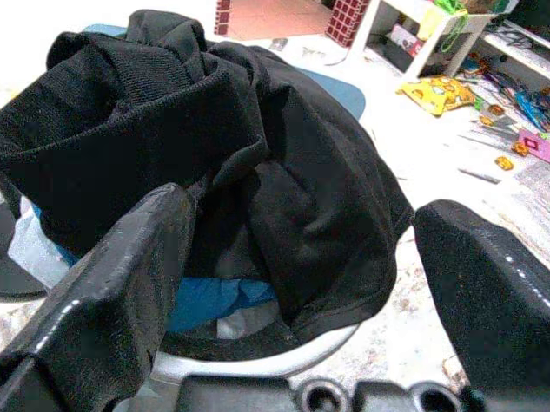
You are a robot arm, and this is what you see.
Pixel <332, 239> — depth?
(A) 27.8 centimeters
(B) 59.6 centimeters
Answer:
(A) 27.8 centimeters
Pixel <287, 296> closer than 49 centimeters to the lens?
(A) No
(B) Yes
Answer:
(B) Yes
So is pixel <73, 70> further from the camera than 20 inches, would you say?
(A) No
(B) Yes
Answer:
(A) No
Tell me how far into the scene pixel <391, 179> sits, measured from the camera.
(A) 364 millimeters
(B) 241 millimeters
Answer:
(A) 364 millimeters
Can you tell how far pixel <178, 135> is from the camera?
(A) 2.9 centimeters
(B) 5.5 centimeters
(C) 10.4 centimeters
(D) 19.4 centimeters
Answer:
(D) 19.4 centimeters
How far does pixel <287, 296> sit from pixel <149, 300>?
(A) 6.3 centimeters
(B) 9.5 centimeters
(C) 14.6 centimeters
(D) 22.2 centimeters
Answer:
(D) 22.2 centimeters
